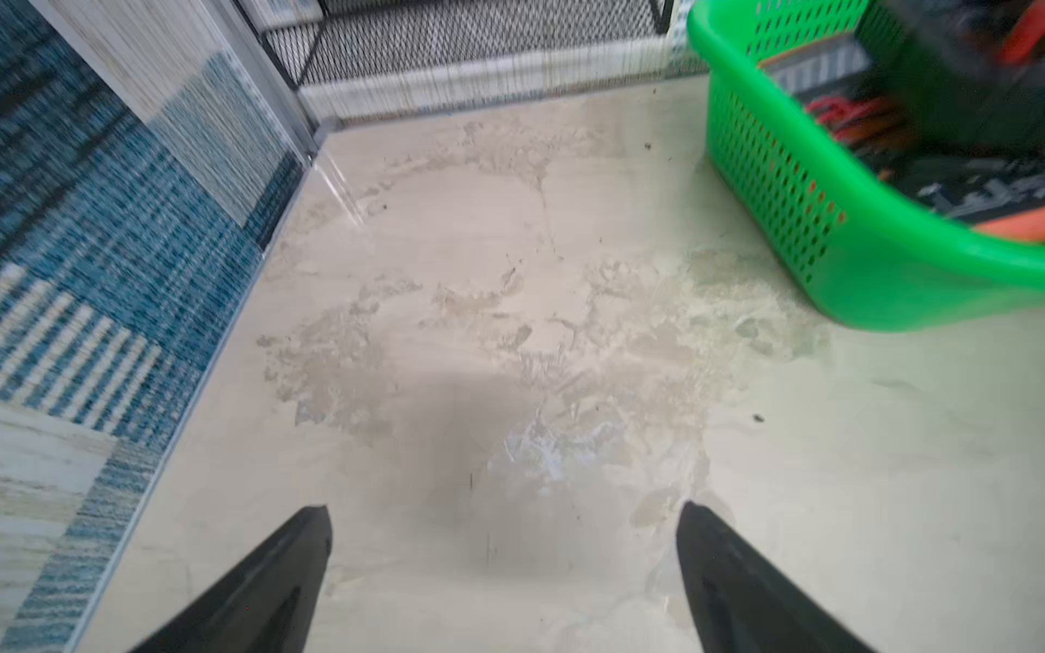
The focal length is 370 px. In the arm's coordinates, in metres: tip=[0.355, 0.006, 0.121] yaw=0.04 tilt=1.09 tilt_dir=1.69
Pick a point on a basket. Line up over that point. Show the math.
Basket: at (890, 268)
Going straight down, the gripper lands at: (540, 558)
Gap right in the image ≈ 0.166 m
Gap up in the image ≈ 0.097 m
Image right, in the arm's axes = (cos(yaw), sin(yaw)) = (cos(0.04), sin(0.04)) = (0.999, 0.040)
Image up, in the arm's axes = (-sin(yaw), cos(yaw)) = (-0.040, 0.999)
Move = gap right × image right + gap up × image up = 0.166 × (0.999, 0.040) + 0.097 × (-0.040, 0.999) = (0.162, 0.104) m
Goal = tip + move = (0.355, 0.006) + (0.162, 0.104) = (0.517, 0.110) m
Length of the move = √(0.162² + 0.104²) = 0.193 m
Already lined up (within 0.02 m)? 0.193 ≥ 0.02, so no
